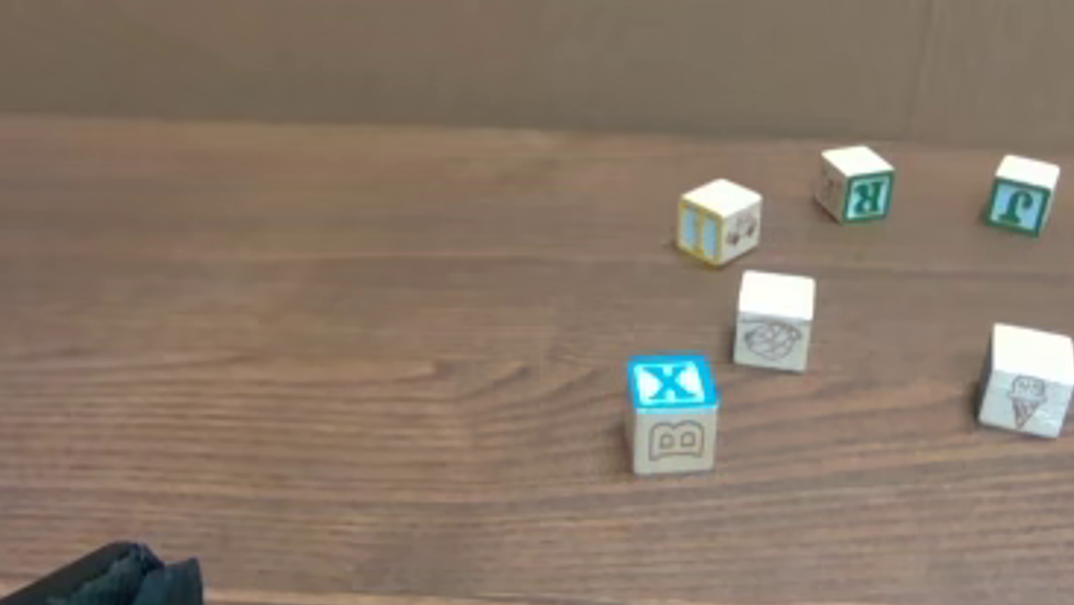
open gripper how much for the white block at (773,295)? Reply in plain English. roughly 1.2 inches
